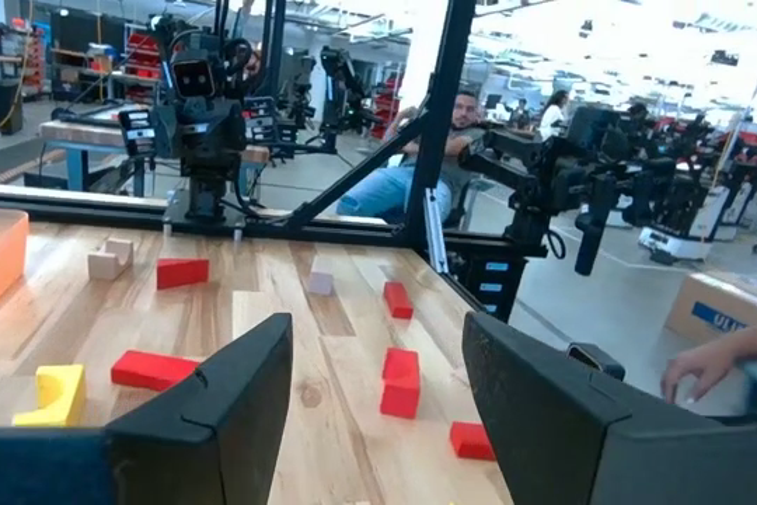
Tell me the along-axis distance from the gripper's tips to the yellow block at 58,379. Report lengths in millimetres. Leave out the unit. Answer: 172
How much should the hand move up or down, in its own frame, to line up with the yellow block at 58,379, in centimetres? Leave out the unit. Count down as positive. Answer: +13.5
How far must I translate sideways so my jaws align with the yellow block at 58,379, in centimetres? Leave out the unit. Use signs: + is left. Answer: +21.3
